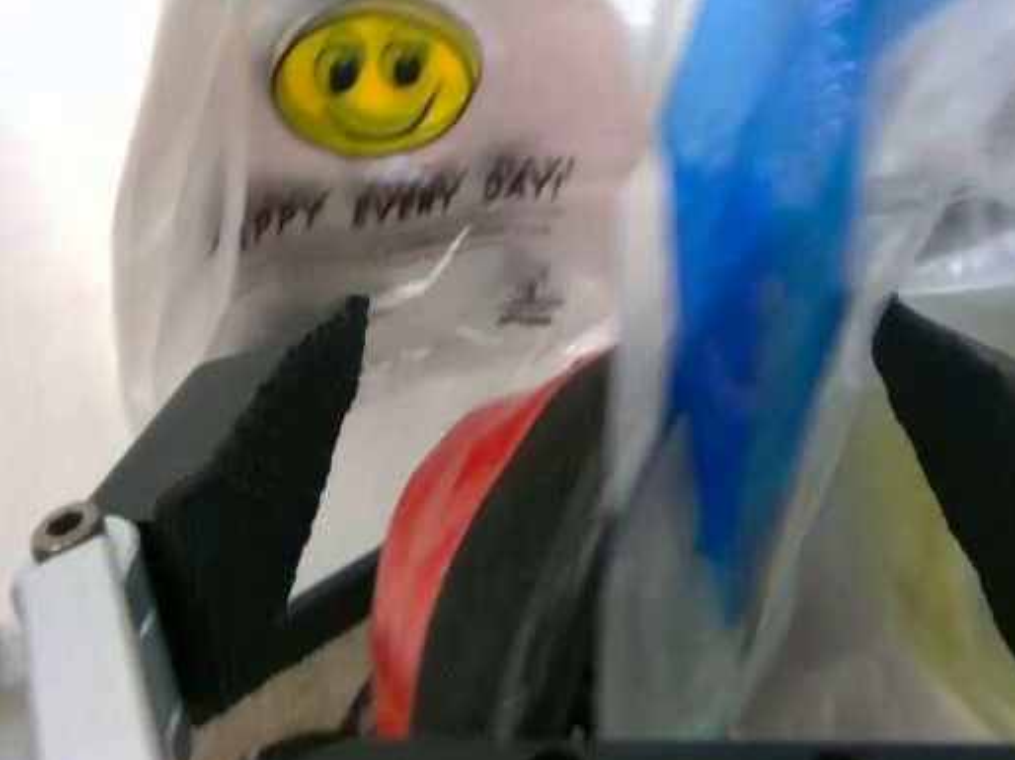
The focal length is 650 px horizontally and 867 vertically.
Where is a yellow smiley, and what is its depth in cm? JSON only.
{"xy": [376, 77], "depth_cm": 35.7}
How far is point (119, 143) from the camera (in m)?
0.312
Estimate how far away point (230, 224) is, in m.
0.332
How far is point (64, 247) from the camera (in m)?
0.315
